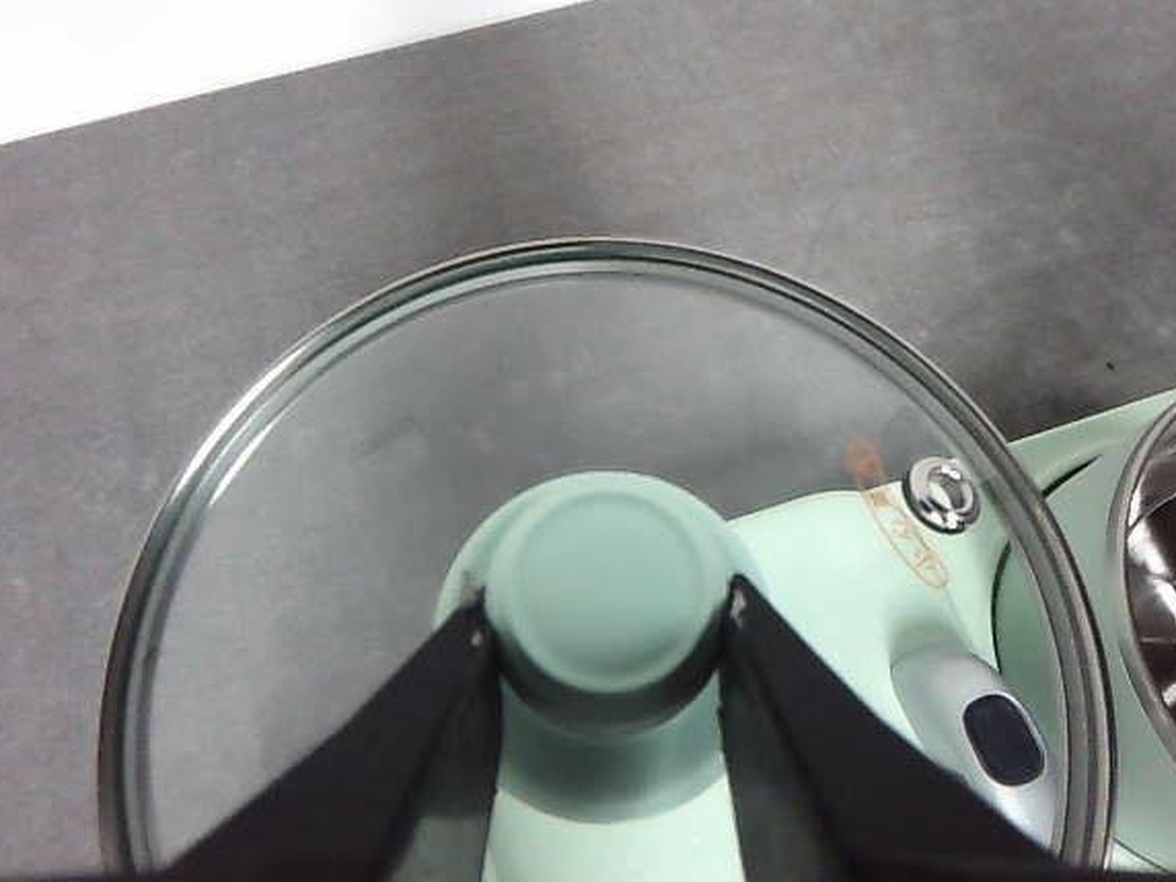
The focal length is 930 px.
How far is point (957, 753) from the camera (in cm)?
26.4
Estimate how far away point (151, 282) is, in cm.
45.2
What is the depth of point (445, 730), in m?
0.089
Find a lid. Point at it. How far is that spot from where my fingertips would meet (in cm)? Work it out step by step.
Where the fingertips would meet: at (617, 613), depth ≈ 12.3 cm
Lid: at (373, 434), depth ≈ 17.5 cm
Ahead = object depth - fingertip depth = 17.5 - 12.3 = 5.2 cm
Right of the fingertips ≈ -4.5 cm
Down from the fingertips ≈ -2.1 cm
Distance = √(ahead² + right² + down²) = √(5.2² + (-4.5)² + (-2.1)²) = 7.2 cm
